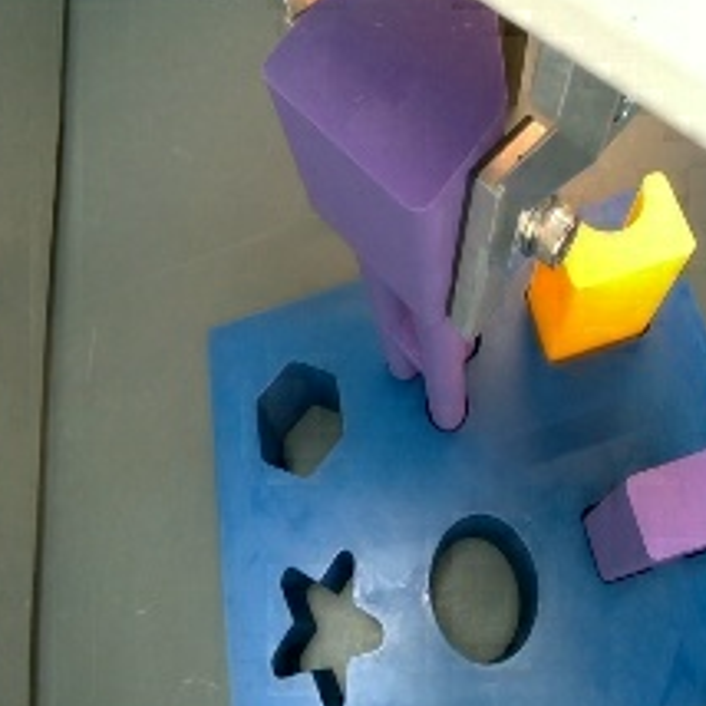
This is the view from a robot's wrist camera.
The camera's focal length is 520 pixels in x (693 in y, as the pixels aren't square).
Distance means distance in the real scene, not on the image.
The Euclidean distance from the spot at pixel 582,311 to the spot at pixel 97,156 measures 0.348 meters.
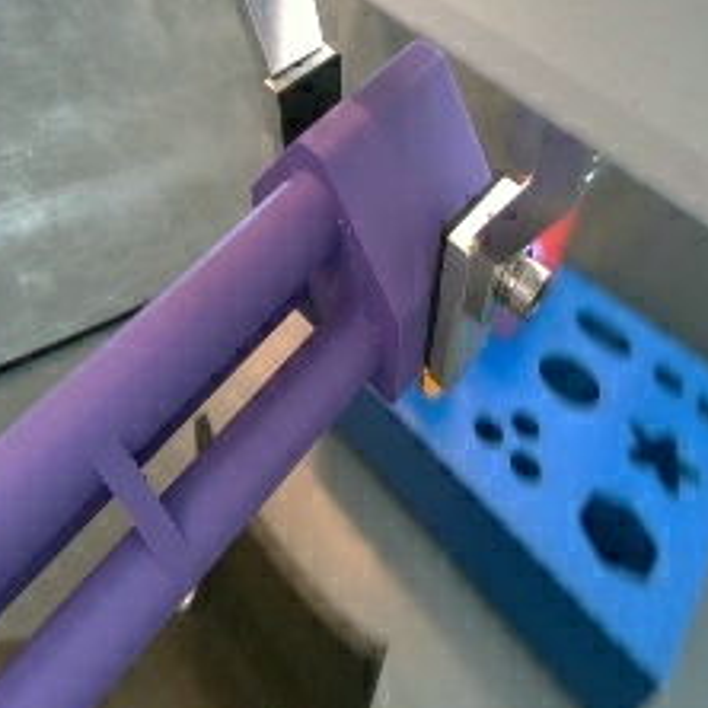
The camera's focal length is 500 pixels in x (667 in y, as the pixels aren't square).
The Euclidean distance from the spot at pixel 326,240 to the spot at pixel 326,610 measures 0.133 meters.
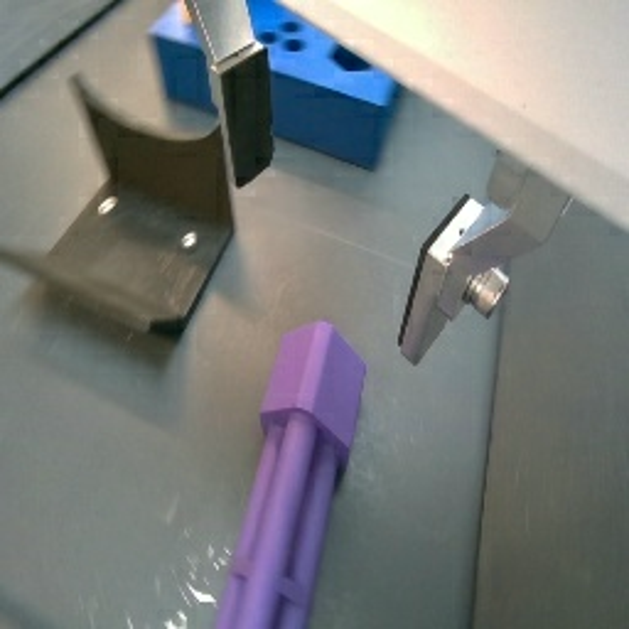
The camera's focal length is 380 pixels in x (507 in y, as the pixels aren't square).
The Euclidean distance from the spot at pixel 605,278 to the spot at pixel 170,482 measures 0.270 meters.
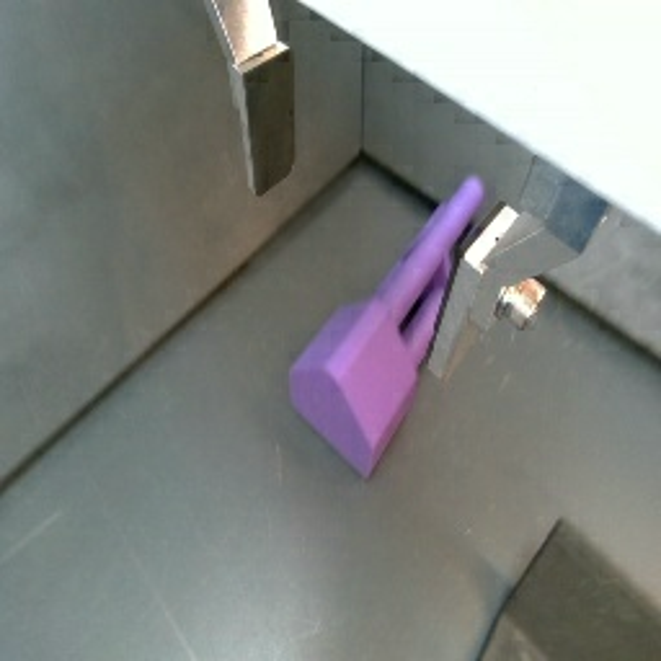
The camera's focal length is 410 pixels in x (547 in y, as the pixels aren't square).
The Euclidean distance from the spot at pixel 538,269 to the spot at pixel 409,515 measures 0.130 meters.
